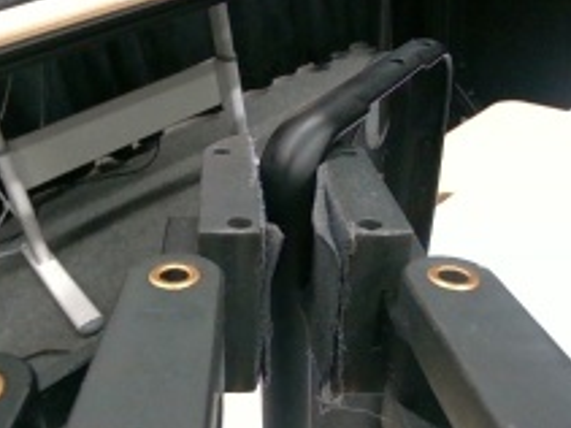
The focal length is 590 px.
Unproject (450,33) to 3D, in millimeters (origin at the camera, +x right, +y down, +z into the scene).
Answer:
(425, -468, 1558)

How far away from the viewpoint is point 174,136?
2.38 metres

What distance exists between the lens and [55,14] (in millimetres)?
1117

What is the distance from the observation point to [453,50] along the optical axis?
5.226 ft

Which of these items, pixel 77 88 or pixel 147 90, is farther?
pixel 77 88

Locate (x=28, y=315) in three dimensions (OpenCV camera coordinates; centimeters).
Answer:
(-69.5, 27.4, 153.5)

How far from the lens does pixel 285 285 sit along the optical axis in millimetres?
103

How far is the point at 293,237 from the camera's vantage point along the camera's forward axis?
4.01 inches

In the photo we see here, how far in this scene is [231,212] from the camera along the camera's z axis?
8.7 centimetres

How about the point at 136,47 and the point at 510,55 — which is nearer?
the point at 510,55

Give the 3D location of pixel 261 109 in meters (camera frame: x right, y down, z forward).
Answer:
(-0.105, -0.429, 2.422)

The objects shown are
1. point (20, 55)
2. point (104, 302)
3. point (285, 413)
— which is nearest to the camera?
point (285, 413)

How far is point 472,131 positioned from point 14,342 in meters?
1.26

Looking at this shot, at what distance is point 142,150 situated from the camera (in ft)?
7.33

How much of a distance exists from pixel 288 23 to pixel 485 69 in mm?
1126

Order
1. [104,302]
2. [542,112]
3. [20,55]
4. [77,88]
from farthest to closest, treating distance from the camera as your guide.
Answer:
1. [77,88]
2. [104,302]
3. [20,55]
4. [542,112]

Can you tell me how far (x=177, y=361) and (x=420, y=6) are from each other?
1.62 m

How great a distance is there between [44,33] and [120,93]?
1190 millimetres

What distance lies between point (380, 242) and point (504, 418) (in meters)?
0.03

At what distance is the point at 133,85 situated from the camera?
7.079 feet

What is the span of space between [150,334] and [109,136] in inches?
70.73

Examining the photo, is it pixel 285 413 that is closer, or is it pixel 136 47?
pixel 285 413

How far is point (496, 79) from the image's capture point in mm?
1613
